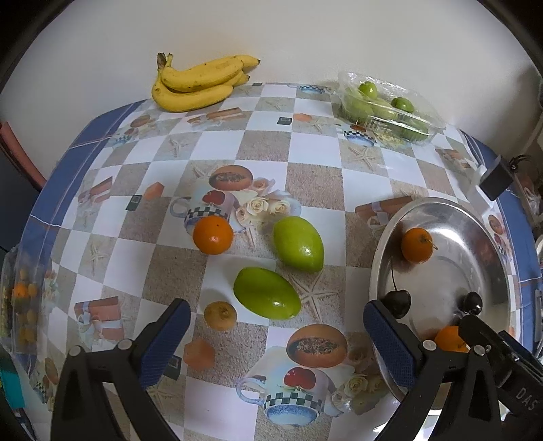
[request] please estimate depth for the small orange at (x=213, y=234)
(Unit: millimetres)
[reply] Approximately 177 millimeters.
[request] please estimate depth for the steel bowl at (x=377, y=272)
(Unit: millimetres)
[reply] Approximately 155 millimeters.
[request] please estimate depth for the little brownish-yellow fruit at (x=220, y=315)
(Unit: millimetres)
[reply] Approximately 154 millimeters.
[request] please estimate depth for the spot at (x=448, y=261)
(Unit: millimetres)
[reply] Approximately 188 millimeters.
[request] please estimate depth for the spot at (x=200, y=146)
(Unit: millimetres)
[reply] Approximately 264 millimeters.
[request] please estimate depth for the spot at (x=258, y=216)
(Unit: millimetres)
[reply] Approximately 214 millimeters.
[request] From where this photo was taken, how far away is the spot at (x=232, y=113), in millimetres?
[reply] Approximately 300 millimeters.
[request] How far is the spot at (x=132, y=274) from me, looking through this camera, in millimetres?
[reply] Approximately 189 millimeters.
